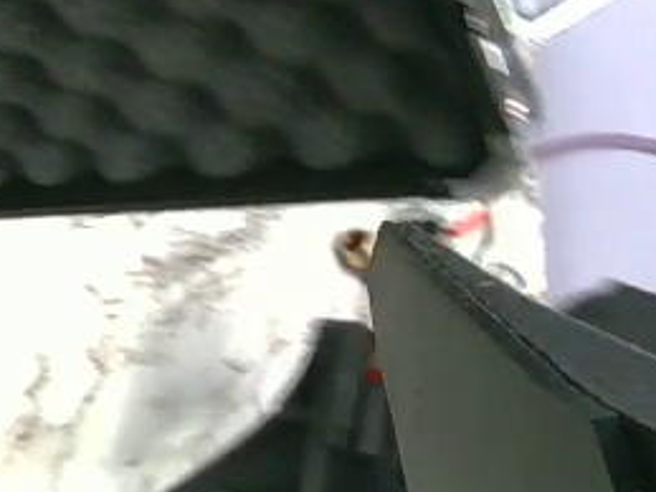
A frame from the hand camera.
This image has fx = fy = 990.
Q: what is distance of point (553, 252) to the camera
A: Approx. 965 mm
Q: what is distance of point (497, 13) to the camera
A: Approx. 201 mm
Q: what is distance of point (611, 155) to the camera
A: Approx. 935 mm
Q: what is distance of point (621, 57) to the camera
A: Approx. 925 mm
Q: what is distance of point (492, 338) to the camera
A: Approx. 102 mm
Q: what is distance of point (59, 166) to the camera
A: Approx. 300 mm
